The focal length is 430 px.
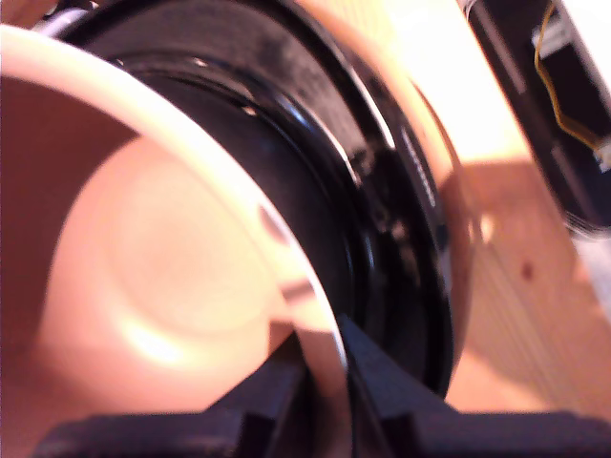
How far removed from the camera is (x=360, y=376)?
9.3 cm

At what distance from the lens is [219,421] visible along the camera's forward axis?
5.8 cm

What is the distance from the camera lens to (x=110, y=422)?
0.192 feet

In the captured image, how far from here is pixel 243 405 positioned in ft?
0.27

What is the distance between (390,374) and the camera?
3.63 inches

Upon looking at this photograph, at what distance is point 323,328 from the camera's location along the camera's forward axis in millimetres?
95

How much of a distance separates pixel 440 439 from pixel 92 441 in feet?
0.14

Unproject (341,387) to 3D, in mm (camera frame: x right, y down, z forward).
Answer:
(7, 37, 100)

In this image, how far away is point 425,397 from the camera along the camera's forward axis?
8.4 centimetres

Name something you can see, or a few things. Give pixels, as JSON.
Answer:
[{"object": "pot", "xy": [152, 267]}, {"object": "yellow wire", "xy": [554, 99]}]

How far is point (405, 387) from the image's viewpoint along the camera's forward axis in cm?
8.7

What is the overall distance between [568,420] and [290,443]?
0.05 metres

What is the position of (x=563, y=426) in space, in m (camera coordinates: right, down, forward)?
(0.032, 0.025, 0.054)
